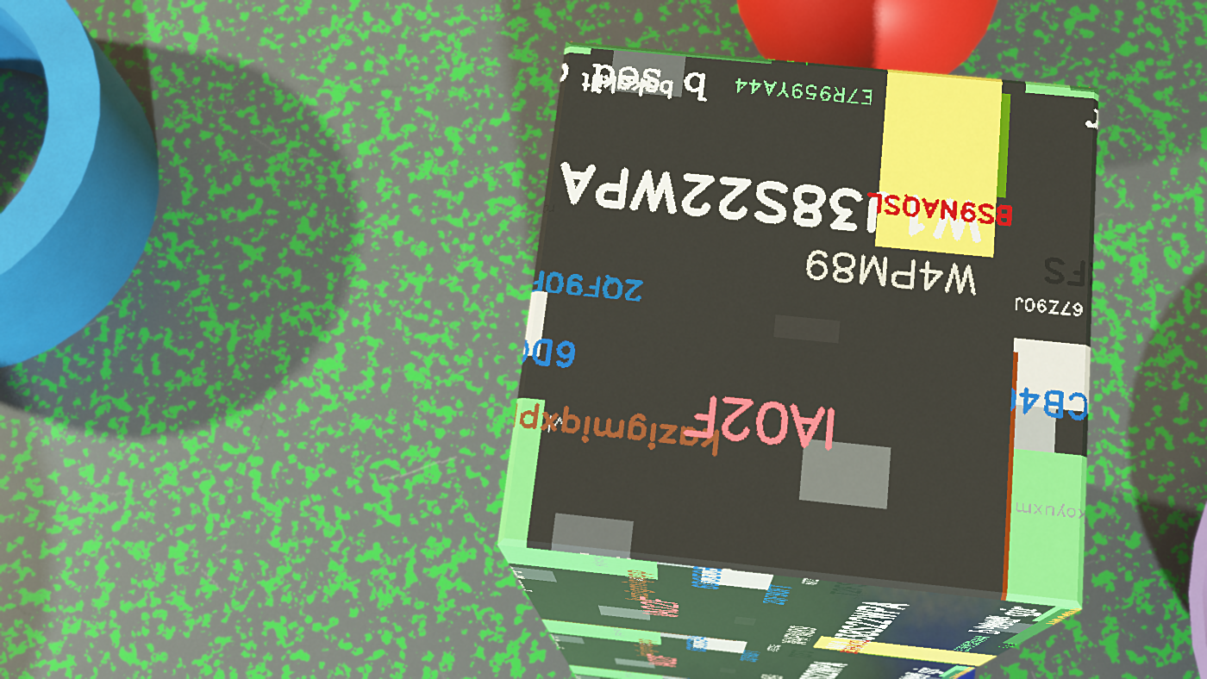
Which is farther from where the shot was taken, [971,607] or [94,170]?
[94,170]

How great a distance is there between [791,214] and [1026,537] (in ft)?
0.167

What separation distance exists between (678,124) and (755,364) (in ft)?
0.115

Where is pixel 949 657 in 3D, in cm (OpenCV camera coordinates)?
(5.5, 5.1, 26.1)

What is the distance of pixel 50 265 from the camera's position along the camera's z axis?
1.298 feet

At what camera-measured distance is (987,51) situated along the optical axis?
0.442 metres

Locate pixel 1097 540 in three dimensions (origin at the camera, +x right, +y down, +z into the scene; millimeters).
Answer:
(122, 50, 403)

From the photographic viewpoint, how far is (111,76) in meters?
0.413

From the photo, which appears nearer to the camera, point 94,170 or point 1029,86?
point 1029,86

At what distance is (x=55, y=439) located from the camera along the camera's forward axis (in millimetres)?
421

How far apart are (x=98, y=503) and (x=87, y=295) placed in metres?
0.053

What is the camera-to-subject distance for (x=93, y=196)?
1.303ft

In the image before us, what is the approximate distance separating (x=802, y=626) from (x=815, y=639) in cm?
1.4

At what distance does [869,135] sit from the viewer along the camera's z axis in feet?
0.715

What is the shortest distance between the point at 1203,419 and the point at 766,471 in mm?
243

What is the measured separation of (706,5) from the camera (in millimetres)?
450

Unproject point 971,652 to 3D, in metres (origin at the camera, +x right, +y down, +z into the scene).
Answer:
(0.057, 0.048, 0.251)

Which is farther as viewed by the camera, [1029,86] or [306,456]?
[306,456]

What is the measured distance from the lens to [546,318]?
0.212 m

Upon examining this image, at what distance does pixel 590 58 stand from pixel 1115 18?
26.6 cm

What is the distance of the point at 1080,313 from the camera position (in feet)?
0.688
